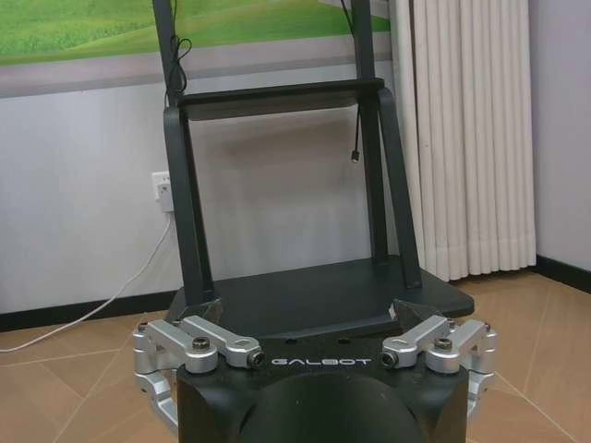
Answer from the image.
(1) What's the depth of the spot at pixel <47, 293> in this frame?
Solution: 112.6 cm.
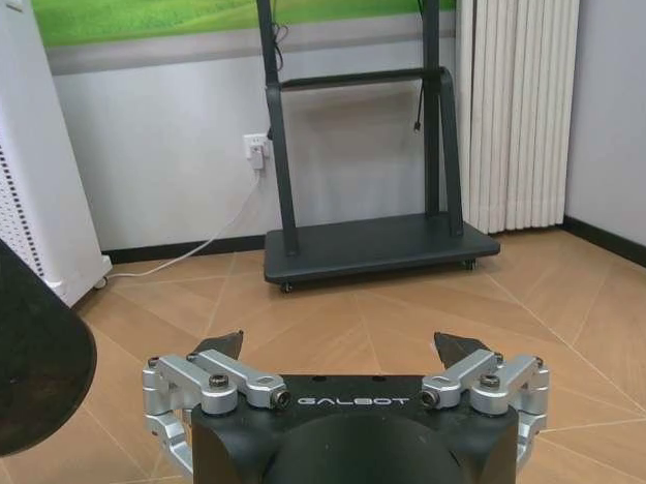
(2) What's the depth of the spot at pixel <331, 266> in this frame?
Solution: 115.8 cm.
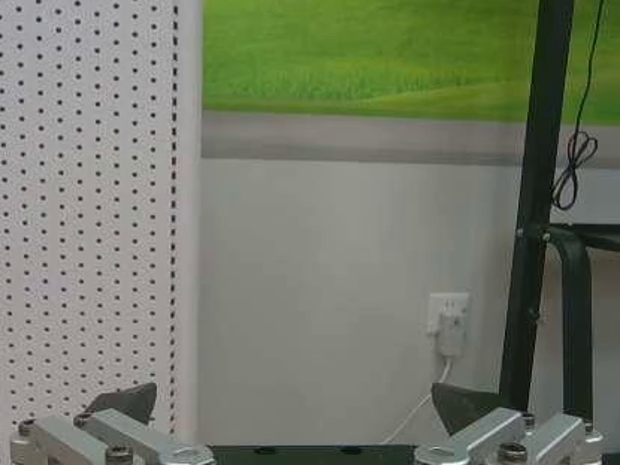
(3) What's the depth of the spot at pixel <263, 12> in this frame?
Solution: 107.4 cm.
